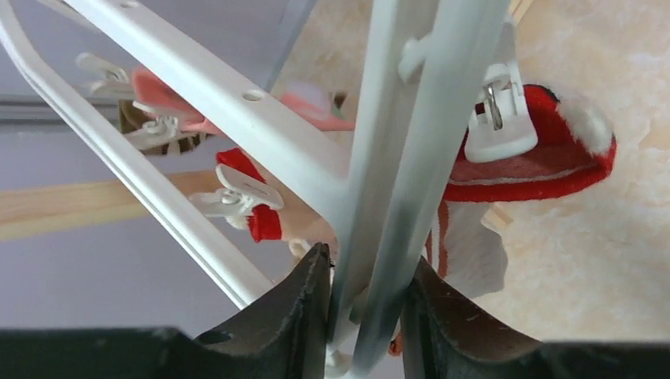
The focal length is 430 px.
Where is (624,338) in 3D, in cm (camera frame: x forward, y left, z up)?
(43.4, -30.9, -15.9)

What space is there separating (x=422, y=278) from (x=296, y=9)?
639 mm

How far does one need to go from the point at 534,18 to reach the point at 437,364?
0.481m

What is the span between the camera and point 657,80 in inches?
15.43

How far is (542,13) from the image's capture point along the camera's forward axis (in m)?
0.451

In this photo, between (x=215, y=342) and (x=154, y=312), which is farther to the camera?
(x=154, y=312)

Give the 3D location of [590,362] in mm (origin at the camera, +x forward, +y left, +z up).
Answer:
(32, -20, -13)

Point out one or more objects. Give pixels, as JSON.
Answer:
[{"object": "hanger", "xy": [415, 110]}]

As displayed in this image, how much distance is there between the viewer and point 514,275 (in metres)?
0.502

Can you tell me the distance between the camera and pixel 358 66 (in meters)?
0.613

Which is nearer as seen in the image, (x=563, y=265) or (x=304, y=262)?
(x=304, y=262)

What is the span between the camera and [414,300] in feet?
0.344

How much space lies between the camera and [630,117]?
0.409 metres

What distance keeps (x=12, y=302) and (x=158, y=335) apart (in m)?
0.458

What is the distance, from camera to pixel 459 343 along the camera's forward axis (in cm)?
6.7

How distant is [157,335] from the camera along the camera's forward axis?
0.114 ft

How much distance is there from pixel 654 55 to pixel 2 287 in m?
0.637
